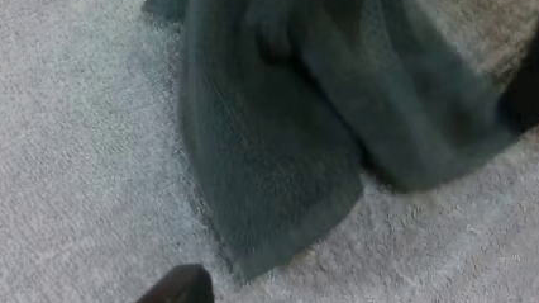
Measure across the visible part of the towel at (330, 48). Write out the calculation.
Actual size: about 15.3 cm
Edges: (179, 123), (418, 5)
Size in pixels = sqrt((418 - 179)^2 + (123 - 5)^2) = 267 px
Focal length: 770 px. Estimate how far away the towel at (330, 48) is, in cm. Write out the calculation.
Distance = focal length * actual size / size in pixels = 770 * 15.3 / 267 = 44.1 cm
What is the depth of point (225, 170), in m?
0.384
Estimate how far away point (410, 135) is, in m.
0.411
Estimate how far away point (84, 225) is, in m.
0.377
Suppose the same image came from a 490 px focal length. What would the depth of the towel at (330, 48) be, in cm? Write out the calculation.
Distance = focal length * actual size / size in pixels = 490 * 15.3 / 267 = 28.1 cm
